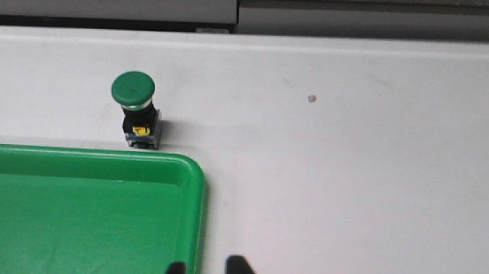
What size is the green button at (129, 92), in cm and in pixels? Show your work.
Physical size ~ 3.6 cm
Opposite edges: (119, 103), (147, 75)
Apparent size = sqrt((147 - 119)**2 + (103 - 75)**2) = 40 px
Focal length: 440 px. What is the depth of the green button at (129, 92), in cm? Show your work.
Distance = focal length * physical size / apparent size = 440 * 3.6 / 40 = 39.6 cm
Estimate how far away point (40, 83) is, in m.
0.487
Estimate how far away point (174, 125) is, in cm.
44.9
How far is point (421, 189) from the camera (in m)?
0.405
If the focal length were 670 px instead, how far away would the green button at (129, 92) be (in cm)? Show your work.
Distance = focal length * physical size / apparent size = 670 * 3.6 / 40 = 60.3 cm
